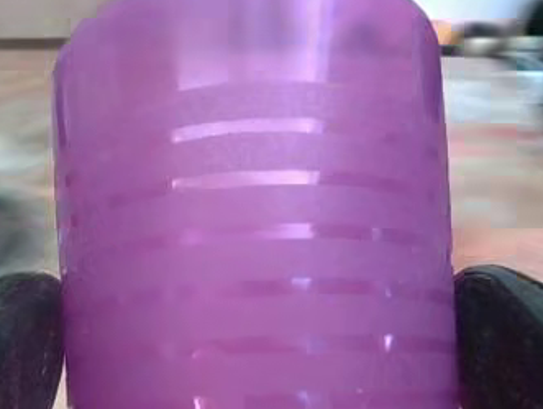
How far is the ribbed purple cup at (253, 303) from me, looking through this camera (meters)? Roughly 0.080 m from the viewpoint.
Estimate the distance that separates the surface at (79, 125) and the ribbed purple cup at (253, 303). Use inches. Roughly 1.5 in in a straight line.
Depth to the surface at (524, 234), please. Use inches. Maybe 18.1 in.
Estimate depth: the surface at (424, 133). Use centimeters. The surface at (424, 133) sits about 9.6 cm away.
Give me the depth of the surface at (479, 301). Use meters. 0.092 m.
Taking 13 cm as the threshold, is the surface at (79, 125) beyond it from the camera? No.
